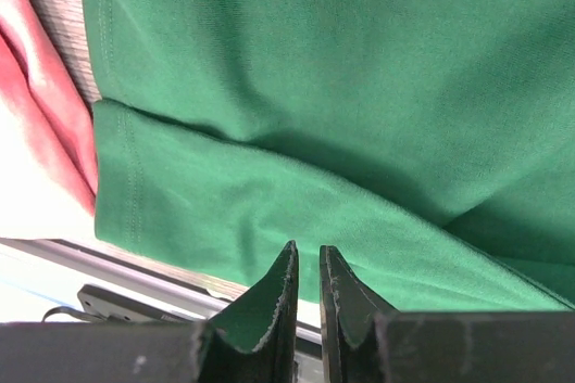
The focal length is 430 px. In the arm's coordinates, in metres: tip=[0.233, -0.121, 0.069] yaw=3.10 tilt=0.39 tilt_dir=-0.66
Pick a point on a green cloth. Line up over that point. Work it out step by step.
Green cloth: pixel (441, 110)
Where the gripper would land: (344, 184)
Gap right in the picture ≈ 0.034 m
Gap up in the picture ≈ 0.035 m
Picture right, in the arm's axes = (cos(yaw), sin(yaw)) = (cos(3.10), sin(3.10)) = (-0.999, 0.042)
Picture up, in the arm's axes = (-sin(yaw), cos(yaw)) = (-0.042, -0.999)
Move = gap right * picture right + gap up * picture up = 0.034 * (-0.999, 0.042) + 0.035 * (-0.042, -0.999) = (-0.035, -0.034) m
Target = tip + move = (0.233, -0.121) + (-0.035, -0.034) = (0.198, -0.155) m
Length of the move = sqrt((-0.035)^2 + (-0.034)^2) = 0.049 m
Lined up already (within 0.02 m)? 0.049 >= 0.02, so no
